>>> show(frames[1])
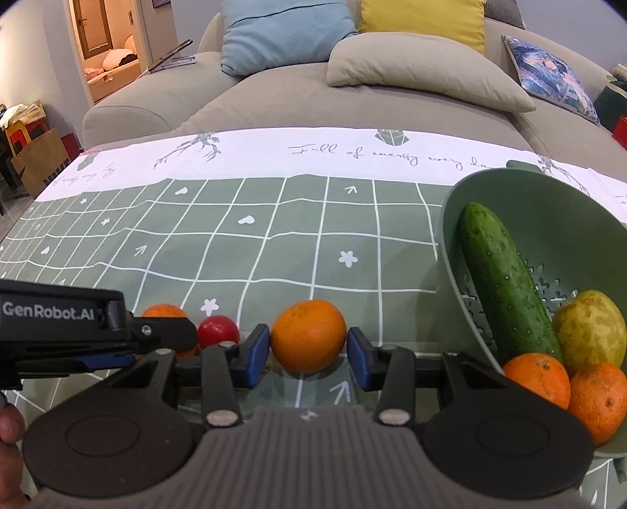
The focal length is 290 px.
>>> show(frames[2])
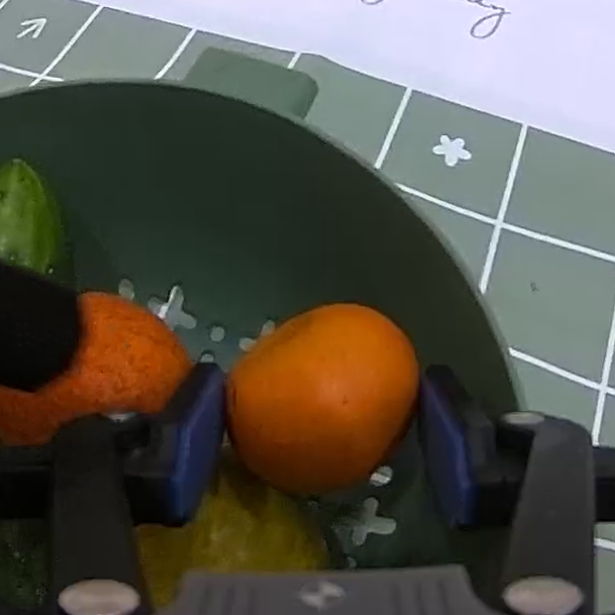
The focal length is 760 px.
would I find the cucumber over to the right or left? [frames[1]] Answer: right
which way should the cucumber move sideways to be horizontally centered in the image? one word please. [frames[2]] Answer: right
